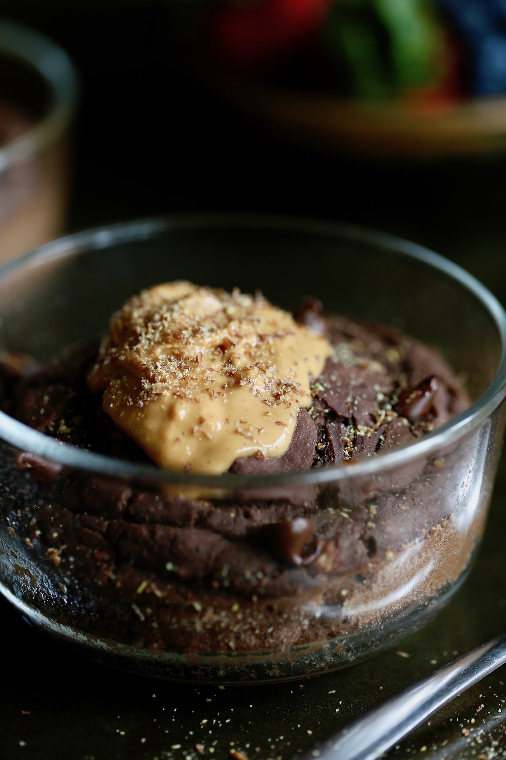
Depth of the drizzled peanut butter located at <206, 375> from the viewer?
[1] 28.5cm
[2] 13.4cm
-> 1
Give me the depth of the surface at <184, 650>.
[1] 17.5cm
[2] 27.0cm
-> 2
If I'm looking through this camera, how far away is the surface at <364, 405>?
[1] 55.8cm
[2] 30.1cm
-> 2
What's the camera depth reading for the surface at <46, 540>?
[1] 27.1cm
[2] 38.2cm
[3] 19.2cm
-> 1
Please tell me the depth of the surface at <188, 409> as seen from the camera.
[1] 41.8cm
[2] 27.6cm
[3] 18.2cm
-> 2
